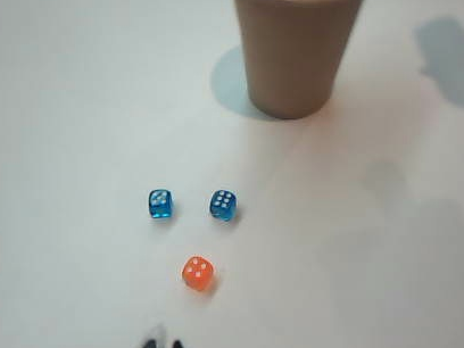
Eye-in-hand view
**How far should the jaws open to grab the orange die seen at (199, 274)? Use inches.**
0.6 inches.

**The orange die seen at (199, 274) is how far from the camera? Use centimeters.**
24.7 centimeters.

